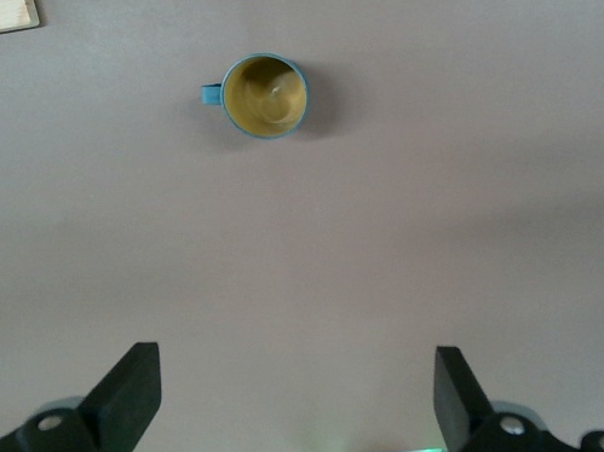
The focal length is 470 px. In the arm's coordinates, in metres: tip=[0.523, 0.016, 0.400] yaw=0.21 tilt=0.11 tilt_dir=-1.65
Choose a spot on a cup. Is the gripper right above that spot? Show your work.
Cup: at (260, 93)
Going straight down, the gripper lands at: (330, 160)
Offset right in the image ≈ -0.079 m
Offset up in the image ≈ 0.079 m
Image right, in the arm's axes = (cos(yaw), sin(yaw)) = (cos(0.21), sin(0.21)) = (0.978, 0.208)
Image up, in the arm's axes = (-sin(yaw), cos(yaw)) = (-0.208, 0.978)
Move = offset right × image right + offset up × image up = -0.079 × (0.978, 0.208) + 0.079 × (-0.208, 0.978) = (-0.094, 0.061) m
Target = tip + move = (0.523, 0.016) + (-0.094, 0.061) = (0.429, 0.077) m
Length of the move = √((-0.094)² + 0.061²) = 0.112 m
Lined up (within 0.02 m)? 0.112 ≥ 0.02, so no
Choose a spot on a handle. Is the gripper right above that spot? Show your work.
Handle: at (210, 92)
Going straight down, the gripper lands at: (330, 160)
Offset right in the image ≈ -0.115 m
Offset up in the image ≈ 0.083 m
Image right, in the arm's axes = (cos(yaw), sin(yaw)) = (cos(0.21), sin(0.21)) = (0.978, 0.208)
Image up, in the arm's axes = (-sin(yaw), cos(yaw)) = (-0.208, 0.978)
Move = offset right × image right + offset up × image up = -0.115 × (0.978, 0.208) + 0.083 × (-0.208, 0.978) = (-0.130, 0.057) m
Target = tip + move = (0.523, 0.016) + (-0.130, 0.057) = (0.393, 0.073) m
Length of the move = √((-0.130)² + 0.057²) = 0.142 m
Lined up (within 0.02 m)? 0.142 ≥ 0.02, so no
